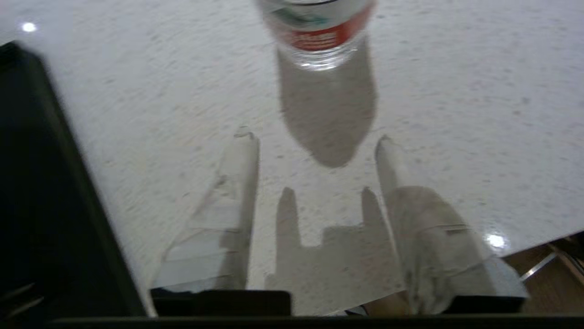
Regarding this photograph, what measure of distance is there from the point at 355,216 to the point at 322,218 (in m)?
0.02

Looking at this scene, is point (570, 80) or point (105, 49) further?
point (105, 49)

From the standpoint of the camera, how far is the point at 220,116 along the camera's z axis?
21.6 cm

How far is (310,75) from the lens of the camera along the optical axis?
20.6 cm

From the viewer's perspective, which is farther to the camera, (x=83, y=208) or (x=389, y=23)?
(x=83, y=208)

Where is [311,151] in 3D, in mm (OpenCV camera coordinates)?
(13, -11, 212)

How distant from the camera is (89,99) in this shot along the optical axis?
0.738 ft

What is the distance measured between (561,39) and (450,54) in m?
0.07

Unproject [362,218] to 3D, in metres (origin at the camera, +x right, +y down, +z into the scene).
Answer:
(0.050, 0.038, 0.214)

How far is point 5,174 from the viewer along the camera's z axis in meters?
0.23

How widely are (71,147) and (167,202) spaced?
8.6 centimetres

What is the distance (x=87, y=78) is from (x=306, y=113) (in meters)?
0.17

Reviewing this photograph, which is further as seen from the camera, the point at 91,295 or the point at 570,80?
the point at 91,295

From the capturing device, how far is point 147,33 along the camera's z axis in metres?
0.21

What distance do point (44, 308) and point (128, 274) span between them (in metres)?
0.08

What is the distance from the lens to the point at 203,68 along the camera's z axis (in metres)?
0.21

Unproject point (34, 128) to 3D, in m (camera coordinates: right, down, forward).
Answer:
(-0.202, -0.029, 0.226)

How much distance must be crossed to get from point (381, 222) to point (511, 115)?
113mm

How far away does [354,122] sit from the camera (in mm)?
207

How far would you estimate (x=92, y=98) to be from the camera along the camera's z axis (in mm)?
225

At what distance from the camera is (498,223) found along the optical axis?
0.676 ft
